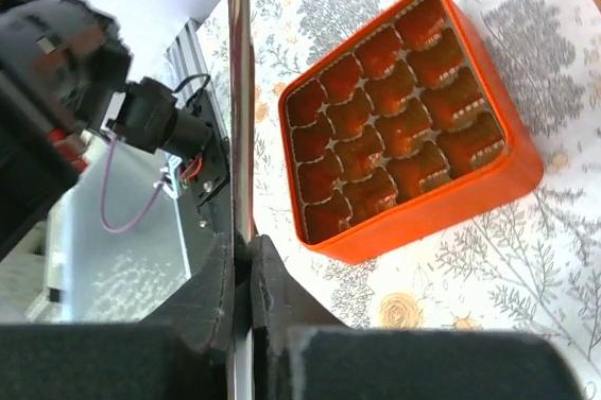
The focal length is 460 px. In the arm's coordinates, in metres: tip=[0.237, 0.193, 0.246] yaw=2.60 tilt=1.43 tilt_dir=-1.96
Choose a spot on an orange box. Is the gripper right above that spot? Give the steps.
Orange box: pixel (399, 173)
Going straight down, the gripper lands at: (530, 329)
Gap right in the picture ≈ -0.050 m
Gap up in the picture ≈ 0.123 m
Picture right, in the arm's axes = (cos(yaw), sin(yaw)) = (cos(2.60), sin(2.60)) = (-0.857, 0.516)
Picture up, in the arm's axes = (-sin(yaw), cos(yaw)) = (-0.516, -0.857)
Move = gap right × picture right + gap up × picture up = -0.050 × (-0.857, 0.516) + 0.123 × (-0.516, -0.857) = (-0.021, -0.131) m
New position = tip + move = (0.237, 0.193) + (-0.021, -0.131) = (0.216, 0.062) m
Distance to move = √((-0.021)² + (-0.131)²) = 0.133 m
Lined up (within 0.02 m)? 0.133 ≥ 0.02, so no
